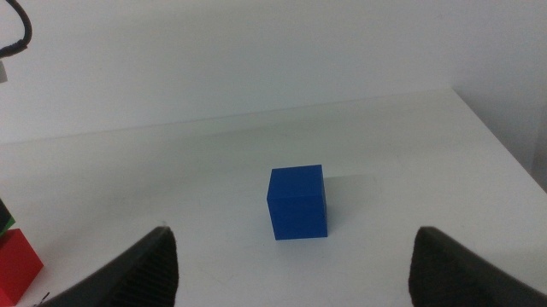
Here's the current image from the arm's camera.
Tell me how far the end effector's fingertips are from the red cube located at (21, 265). Give it in inches.
=> 13.7 inches
left or right of the gripper, the blue cube located at (297, 205)?
=> right
Give me the range from the camera to the blue cube located at (297, 205). Give it in inches.
=> 13.4 inches
